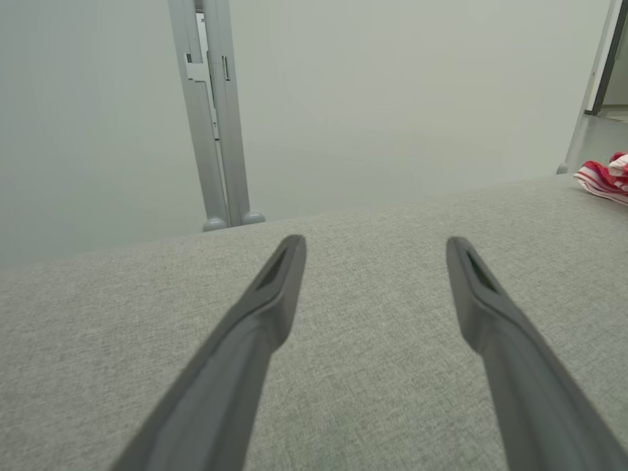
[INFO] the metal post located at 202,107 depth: 555 millimeters
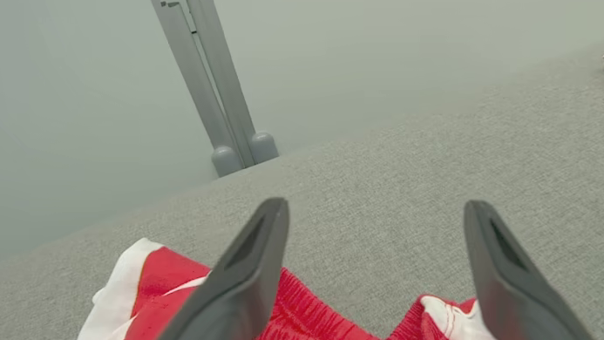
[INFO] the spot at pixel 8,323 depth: 323 millimeters
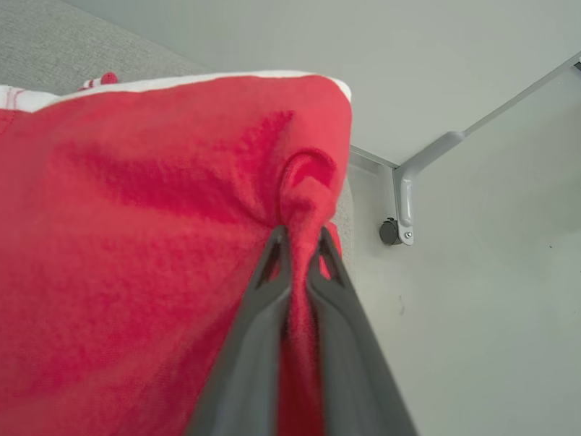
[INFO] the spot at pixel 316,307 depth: 78 millimeters
